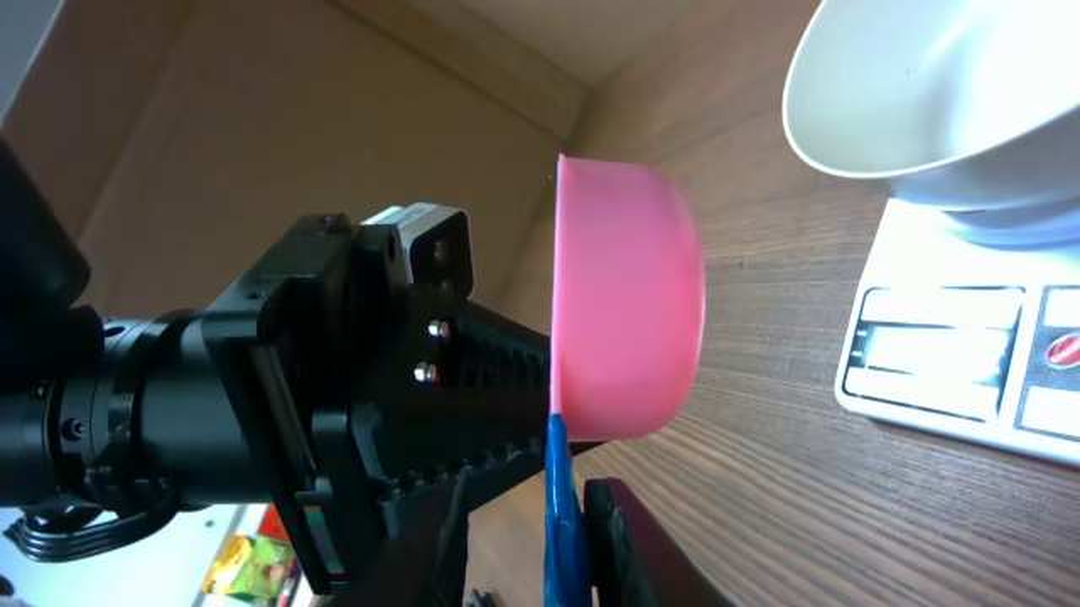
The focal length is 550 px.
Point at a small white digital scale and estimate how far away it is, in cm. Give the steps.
Pixel: (962, 343)
Endpoints: (954, 435), (997, 246)
Size in the image = √((997 − 954)² + (435 − 246)²) = 194 px
Physical size ≈ 8.0 cm
Depth = focal length × physical size ÷ size in the image = 550 × 8.0 ÷ 194 = 22.7 cm
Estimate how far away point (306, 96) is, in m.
0.843
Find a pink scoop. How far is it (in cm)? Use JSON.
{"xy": [628, 311], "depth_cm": 10.9}
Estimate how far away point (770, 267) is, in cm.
37.8
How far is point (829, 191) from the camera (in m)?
0.357
